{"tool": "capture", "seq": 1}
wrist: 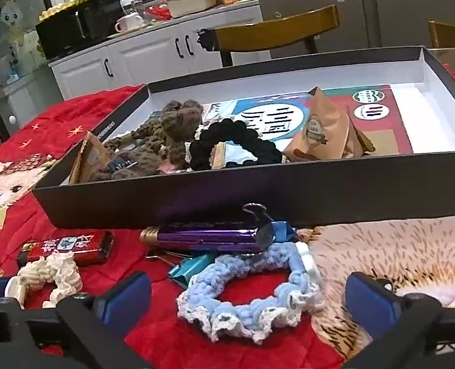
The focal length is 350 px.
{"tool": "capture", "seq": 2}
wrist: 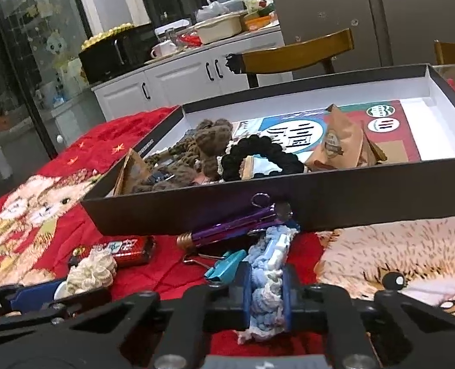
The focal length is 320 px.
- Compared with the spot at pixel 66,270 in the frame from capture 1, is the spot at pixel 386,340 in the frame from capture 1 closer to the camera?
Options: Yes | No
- Yes
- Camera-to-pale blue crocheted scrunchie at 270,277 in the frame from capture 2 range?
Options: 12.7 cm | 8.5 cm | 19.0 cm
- 12.7 cm
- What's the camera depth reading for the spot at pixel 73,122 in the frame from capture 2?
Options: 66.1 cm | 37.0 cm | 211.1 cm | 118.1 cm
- 211.1 cm
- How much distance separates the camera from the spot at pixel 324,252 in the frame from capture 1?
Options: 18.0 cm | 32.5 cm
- 18.0 cm
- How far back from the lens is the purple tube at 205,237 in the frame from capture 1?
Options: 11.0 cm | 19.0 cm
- 19.0 cm
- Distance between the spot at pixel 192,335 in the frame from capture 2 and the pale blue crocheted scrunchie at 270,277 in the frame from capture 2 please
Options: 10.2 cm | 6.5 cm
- 6.5 cm
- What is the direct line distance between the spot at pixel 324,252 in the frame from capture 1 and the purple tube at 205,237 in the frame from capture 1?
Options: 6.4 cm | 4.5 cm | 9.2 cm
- 6.4 cm
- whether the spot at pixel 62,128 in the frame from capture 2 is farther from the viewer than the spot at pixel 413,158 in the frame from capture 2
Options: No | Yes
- Yes
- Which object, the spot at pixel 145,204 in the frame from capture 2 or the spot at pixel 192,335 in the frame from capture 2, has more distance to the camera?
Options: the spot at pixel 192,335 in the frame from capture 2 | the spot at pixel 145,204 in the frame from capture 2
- the spot at pixel 145,204 in the frame from capture 2
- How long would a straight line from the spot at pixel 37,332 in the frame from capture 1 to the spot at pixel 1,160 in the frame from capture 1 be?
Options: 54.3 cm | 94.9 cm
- 54.3 cm
